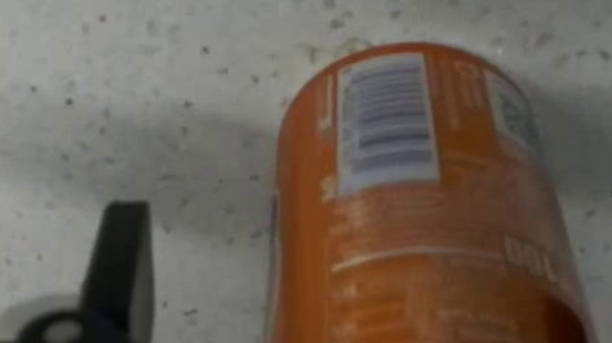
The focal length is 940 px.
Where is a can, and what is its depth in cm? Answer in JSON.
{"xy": [428, 338], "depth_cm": 14.1}
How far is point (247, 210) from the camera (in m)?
0.234
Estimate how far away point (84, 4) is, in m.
0.201
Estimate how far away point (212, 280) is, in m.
0.250
